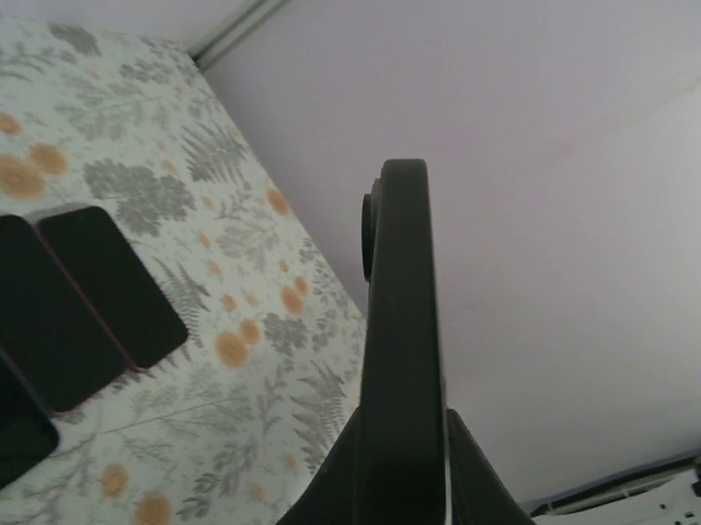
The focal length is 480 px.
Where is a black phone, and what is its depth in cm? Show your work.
Pixel: (89, 245)
Edge pixels: (66, 212), (167, 354)
Apparent span = sqrt((167 - 66)^2 + (354 - 212)^2) = 174 px
Real span ≈ 14.5 cm
Depth = focal length * real span / apparent span = 480 * 14.5 / 174 = 40.0 cm
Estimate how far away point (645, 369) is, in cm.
80.3
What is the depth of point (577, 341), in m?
0.808
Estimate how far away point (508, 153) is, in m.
0.723
